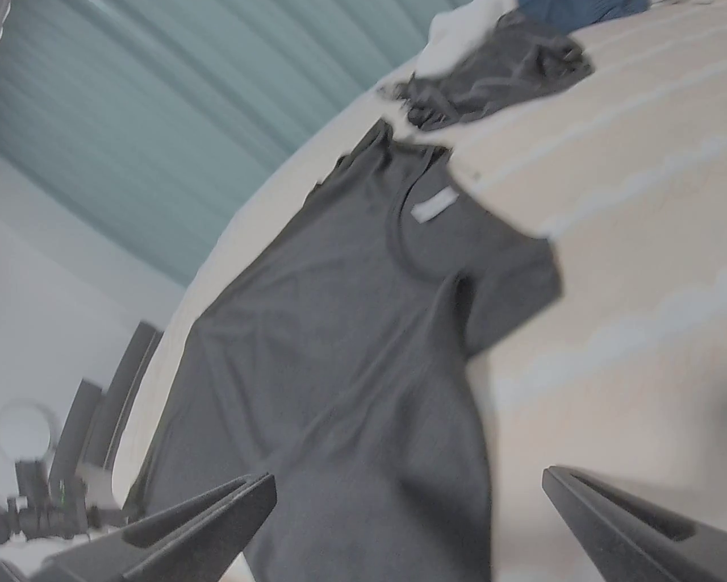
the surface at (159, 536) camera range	45mm
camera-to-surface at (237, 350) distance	334mm
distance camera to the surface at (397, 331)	170mm
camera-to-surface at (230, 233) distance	1220mm
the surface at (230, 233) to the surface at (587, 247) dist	1313mm
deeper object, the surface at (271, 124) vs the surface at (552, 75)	the surface at (271, 124)
